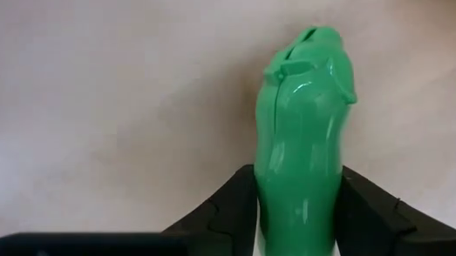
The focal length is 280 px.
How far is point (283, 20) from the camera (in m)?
0.088
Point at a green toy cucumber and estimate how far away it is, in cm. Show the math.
Pixel: (307, 97)
Opposite edges: (258, 145), (340, 158)
Apparent size = sqrt((340 - 258)**2 + (158 - 145)**2) = 83 px
Real size ~ 2.3 cm
Distance = focal length * real size / apparent size = 280 * 2.3 / 83 = 7.8 cm
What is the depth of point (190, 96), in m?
0.088
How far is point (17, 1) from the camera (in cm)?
7.8
